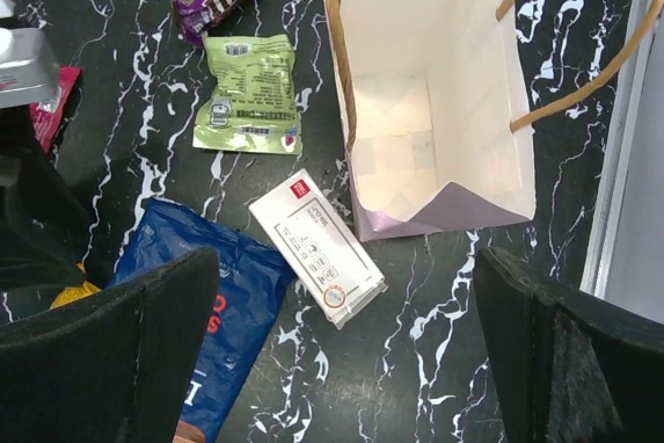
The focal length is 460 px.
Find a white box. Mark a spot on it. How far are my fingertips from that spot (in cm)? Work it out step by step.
Where the fingertips would meet: pixel (346, 255), depth ≈ 14.9 cm
White box: pixel (294, 211), depth ≈ 36.4 cm
Ahead = object depth - fingertip depth = 36.4 - 14.9 = 21.5 cm
Right of the fingertips ≈ -5.3 cm
Down from the fingertips ≈ -1.0 cm
Distance = √(ahead² + right² + down²) = √(21.5² + (-5.3)² + (-1.0)²) = 22.2 cm
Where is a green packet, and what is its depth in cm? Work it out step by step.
Location: (250, 115)
Edge pixels: (247, 151), (253, 37)
Size in the image = √((253 - 247)² + (151 - 37)²) = 114 px
Physical size ≈ 10.0 cm
Distance = focal length · physical size / size in the image = 460 · 10.0 / 114 = 40.4 cm
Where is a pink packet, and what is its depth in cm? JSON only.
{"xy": [48, 113], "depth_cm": 37.9}
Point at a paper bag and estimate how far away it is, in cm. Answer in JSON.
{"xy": [436, 113], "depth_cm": 39.8}
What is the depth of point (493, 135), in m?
0.24
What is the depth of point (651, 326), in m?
0.08
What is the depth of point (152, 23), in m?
0.40
